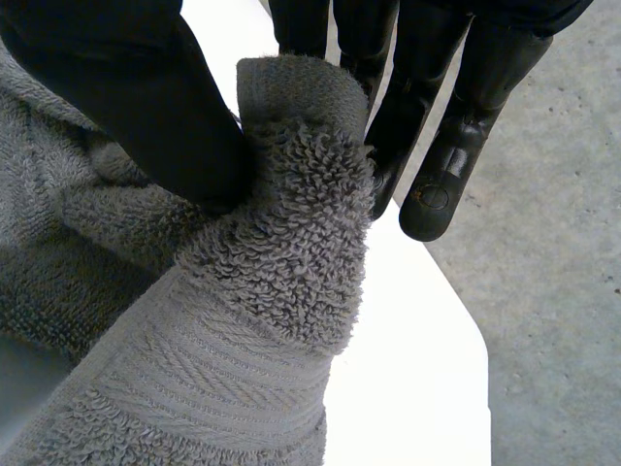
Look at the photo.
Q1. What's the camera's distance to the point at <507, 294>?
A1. 63.6cm

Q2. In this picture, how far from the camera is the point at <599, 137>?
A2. 52.1cm

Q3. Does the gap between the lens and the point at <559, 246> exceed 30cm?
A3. yep

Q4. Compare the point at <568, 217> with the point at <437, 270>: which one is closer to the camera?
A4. the point at <568, 217>

